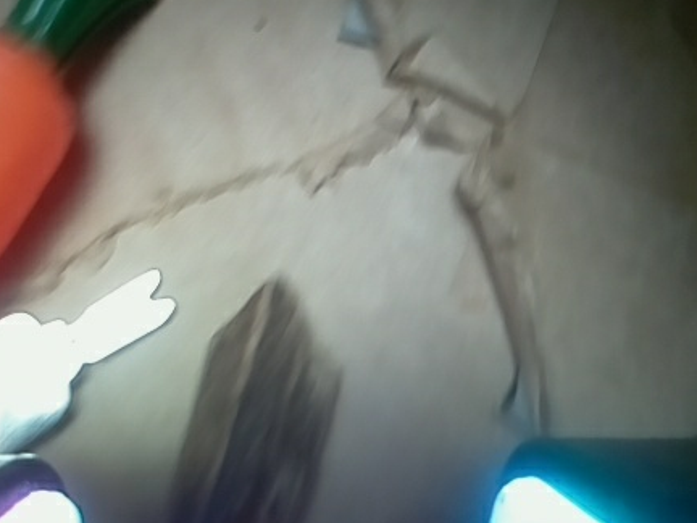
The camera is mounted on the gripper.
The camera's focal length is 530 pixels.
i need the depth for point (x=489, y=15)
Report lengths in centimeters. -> Maybe 11.4 cm.
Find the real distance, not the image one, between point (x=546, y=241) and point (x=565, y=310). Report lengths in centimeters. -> Somewhere around 1.4 cm.
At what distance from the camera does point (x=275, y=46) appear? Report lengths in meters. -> About 0.111 m.
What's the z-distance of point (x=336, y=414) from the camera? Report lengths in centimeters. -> It's about 10.4 cm away.
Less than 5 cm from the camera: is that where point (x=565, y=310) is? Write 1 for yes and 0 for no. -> 0
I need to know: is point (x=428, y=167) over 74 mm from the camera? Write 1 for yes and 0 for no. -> 1
